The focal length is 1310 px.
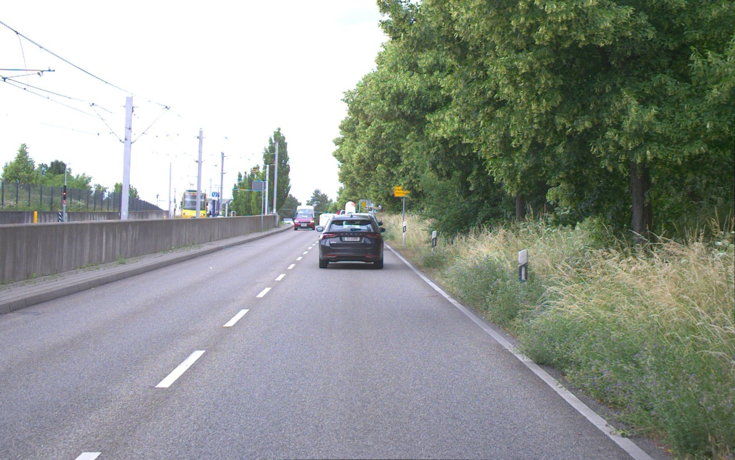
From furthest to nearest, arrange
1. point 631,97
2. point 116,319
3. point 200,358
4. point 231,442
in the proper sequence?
point 116,319
point 631,97
point 200,358
point 231,442

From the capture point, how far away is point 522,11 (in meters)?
15.9

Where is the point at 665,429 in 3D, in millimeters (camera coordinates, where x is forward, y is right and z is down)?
(8910, 2044, 1373)

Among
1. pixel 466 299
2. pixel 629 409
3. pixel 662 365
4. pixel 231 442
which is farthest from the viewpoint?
pixel 466 299

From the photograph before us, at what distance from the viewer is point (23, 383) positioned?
1162 cm

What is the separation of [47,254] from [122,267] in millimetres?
5433

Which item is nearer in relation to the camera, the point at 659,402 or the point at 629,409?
the point at 659,402

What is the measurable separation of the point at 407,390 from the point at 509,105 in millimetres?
9324

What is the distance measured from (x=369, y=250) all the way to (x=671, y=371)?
82.0 ft

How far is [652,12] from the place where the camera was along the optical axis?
17.6 meters

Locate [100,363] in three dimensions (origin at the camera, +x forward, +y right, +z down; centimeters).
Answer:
(1308, -264, 137)

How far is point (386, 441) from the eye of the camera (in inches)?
348

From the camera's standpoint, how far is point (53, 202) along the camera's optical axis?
214 feet

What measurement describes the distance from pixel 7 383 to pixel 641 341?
5550mm

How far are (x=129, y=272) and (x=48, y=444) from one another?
2111 centimetres

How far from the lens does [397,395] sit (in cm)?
1106

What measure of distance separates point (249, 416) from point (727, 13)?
9.54 metres

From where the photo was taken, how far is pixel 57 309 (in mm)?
20181

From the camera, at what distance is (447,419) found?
973 centimetres

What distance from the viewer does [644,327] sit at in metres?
10.5

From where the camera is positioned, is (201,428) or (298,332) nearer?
(201,428)

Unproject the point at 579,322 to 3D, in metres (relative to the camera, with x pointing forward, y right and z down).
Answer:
(12.04, 1.97, 0.88)

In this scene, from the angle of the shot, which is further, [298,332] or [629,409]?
[298,332]
